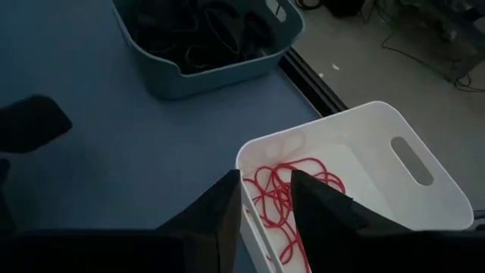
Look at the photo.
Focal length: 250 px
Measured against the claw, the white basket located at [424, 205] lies right.
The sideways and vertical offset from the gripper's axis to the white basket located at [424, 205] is 0.173 meters right and 0.097 meters down.
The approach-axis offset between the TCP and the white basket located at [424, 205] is 0.115 meters.
